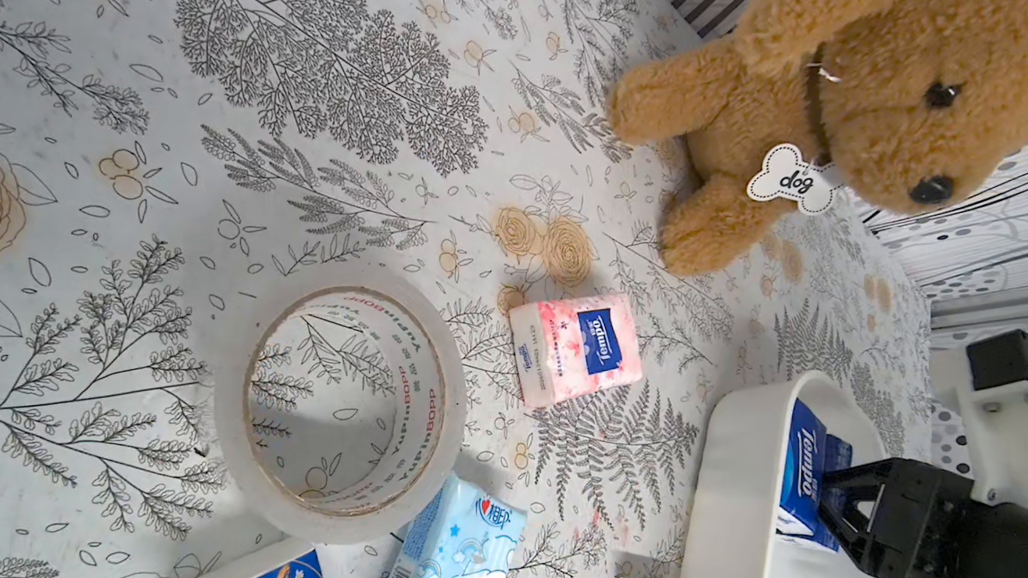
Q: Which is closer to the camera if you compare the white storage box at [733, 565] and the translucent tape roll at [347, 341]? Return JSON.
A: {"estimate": "translucent tape roll"}
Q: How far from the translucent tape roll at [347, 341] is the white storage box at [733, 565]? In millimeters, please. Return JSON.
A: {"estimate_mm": 258}
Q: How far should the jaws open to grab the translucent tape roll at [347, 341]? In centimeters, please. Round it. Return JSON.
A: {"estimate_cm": 10}
